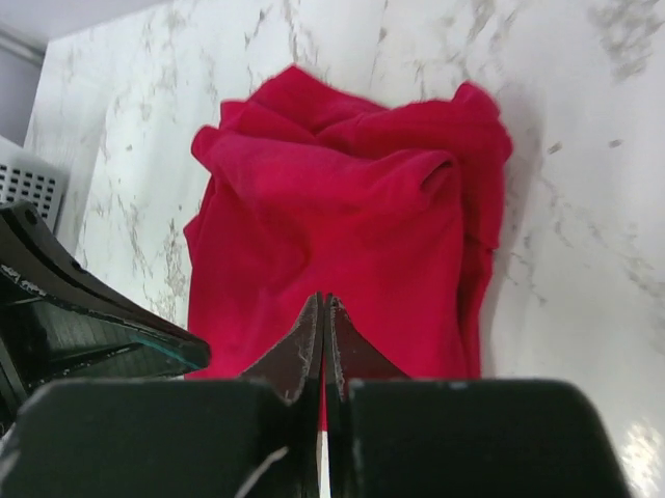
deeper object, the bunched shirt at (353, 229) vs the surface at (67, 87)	The surface at (67, 87).
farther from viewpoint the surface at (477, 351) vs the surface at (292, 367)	The surface at (477, 351).
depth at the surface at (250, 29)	37 cm.
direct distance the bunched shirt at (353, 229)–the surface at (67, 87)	54 cm.
